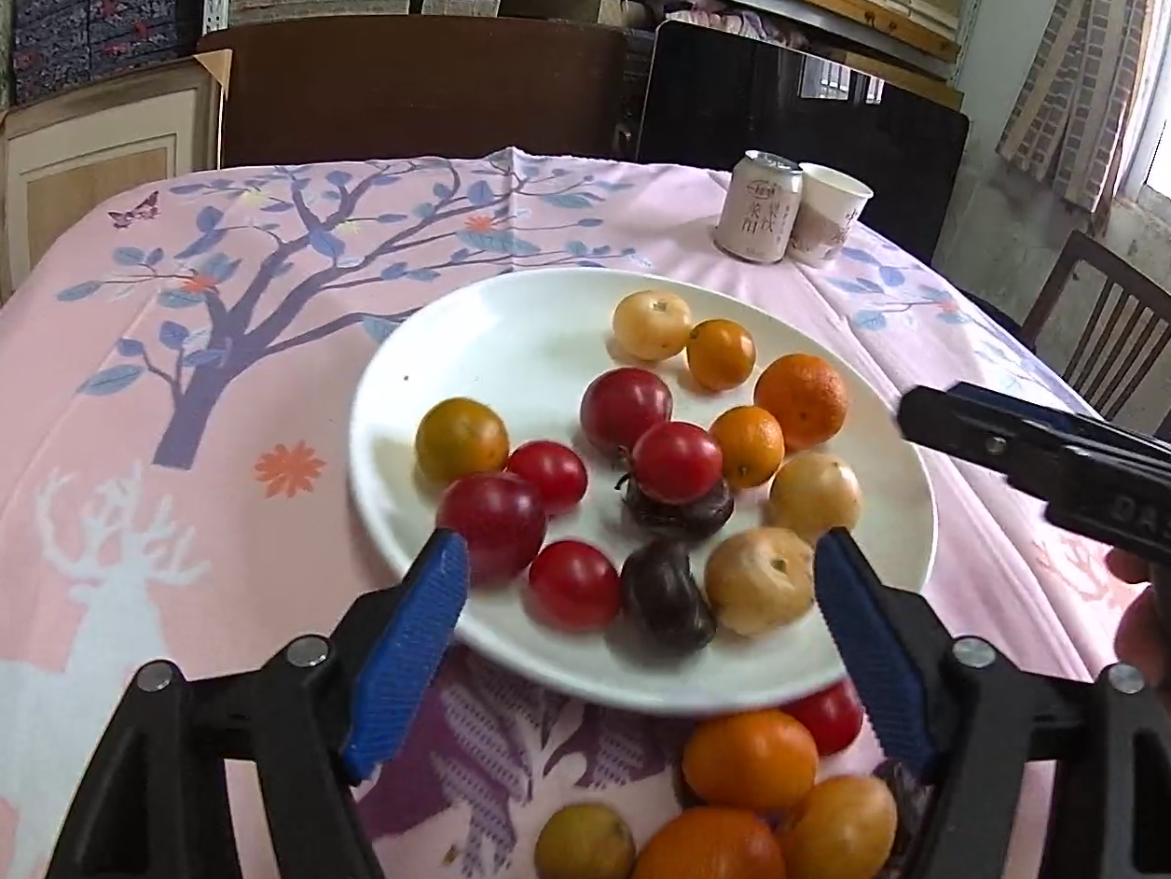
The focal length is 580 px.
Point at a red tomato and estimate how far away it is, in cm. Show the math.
Position in the image: (572, 579)
Opposite edges: (529, 585), (619, 585)
Apparent size = 619 − 529 = 90 px
Actual size ≈ 2.9 cm
Distance from the camera = focal length × actual size ÷ apparent size = 580 × 2.9 ÷ 90 = 18.7 cm
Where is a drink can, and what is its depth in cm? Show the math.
Position in the image: (753, 230)
Opposite edges: (725, 197), (794, 217)
Apparent size = √((794 − 725)² + (217 − 197)²) = 72 px
Actual size ≈ 6.3 cm
Distance from the camera = focal length × actual size ÷ apparent size = 580 × 6.3 ÷ 72 = 50.8 cm
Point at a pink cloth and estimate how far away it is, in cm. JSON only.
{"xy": [199, 491], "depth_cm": 18.9}
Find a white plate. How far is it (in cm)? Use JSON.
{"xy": [520, 343], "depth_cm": 30.0}
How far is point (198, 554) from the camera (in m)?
0.168
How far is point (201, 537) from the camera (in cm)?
17.4
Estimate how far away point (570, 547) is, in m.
0.180
